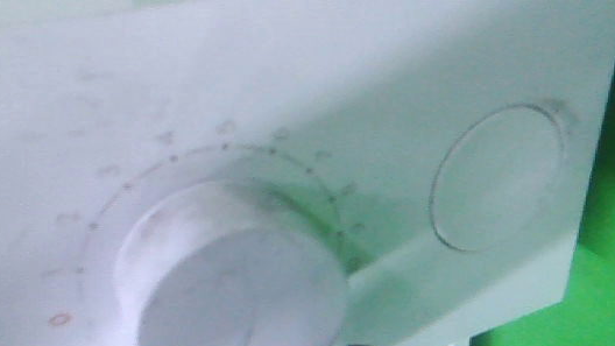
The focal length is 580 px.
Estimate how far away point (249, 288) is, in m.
0.090
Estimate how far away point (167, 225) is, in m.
0.088
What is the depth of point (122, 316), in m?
0.095
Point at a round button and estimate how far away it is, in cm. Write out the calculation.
Position in the image: (232, 292)
Edge pixels: (133, 331), (329, 251)
Span in the image = √((329 − 133)² + (331 − 251)²) = 212 px
Real span ≈ 3.3 cm
Depth = focal length × real span / span in the image = 580 × 3.3 / 212 = 9.0 cm
